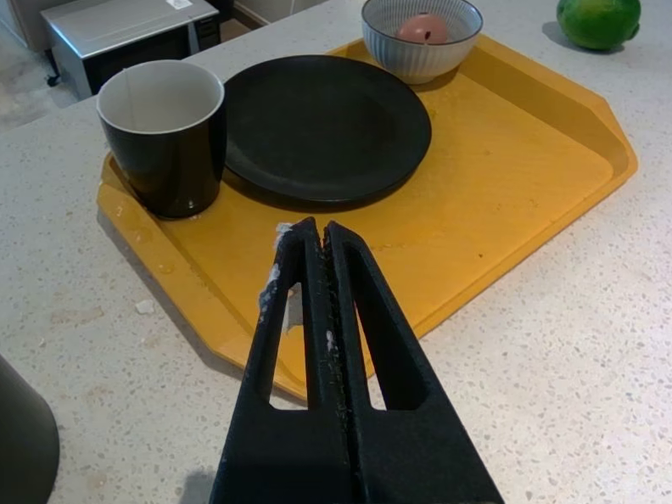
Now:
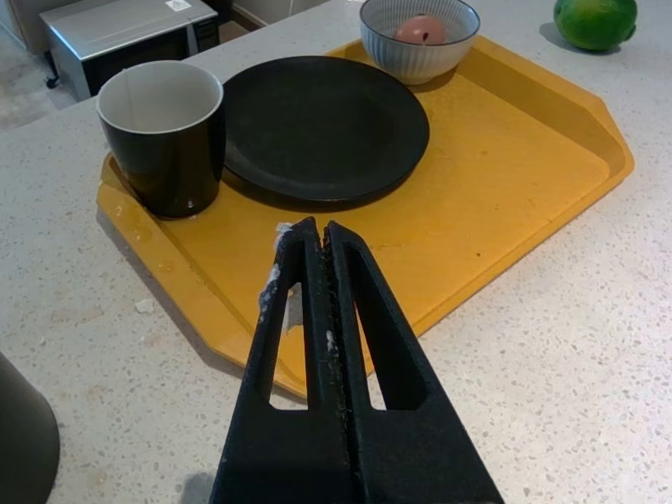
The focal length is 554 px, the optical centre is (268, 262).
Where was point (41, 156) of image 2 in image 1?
[41, 156]
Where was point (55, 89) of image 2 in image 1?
[56, 87]
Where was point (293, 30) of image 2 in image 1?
[294, 29]
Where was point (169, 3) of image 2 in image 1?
[170, 1]
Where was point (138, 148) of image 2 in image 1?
[139, 148]
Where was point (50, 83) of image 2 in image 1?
[51, 81]
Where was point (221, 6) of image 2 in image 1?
[223, 4]
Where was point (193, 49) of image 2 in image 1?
[194, 48]
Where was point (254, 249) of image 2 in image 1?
[255, 250]
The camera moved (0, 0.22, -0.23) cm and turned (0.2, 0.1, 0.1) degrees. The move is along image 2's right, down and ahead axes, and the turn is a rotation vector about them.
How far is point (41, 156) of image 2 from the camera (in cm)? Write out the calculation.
Match in image 1: (41, 156)
Lens distortion: small
Without the rotation = (41, 156) rotated by (-0.2, -0.1, -0.1) degrees = (40, 158)
Shift in y = 158 - 156 = 2 px, too small to triangulate
Depth ≈ 50.6 cm
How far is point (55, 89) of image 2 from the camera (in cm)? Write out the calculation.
Match in image 1: (56, 87)
Lens distortion: small
Without the rotation = (56, 87) rotated by (-0.2, -0.1, -0.1) degrees = (55, 89)
Shift in x = 55 - 55 = 0 px, too small to triangulate
Depth ≈ 199.2 cm
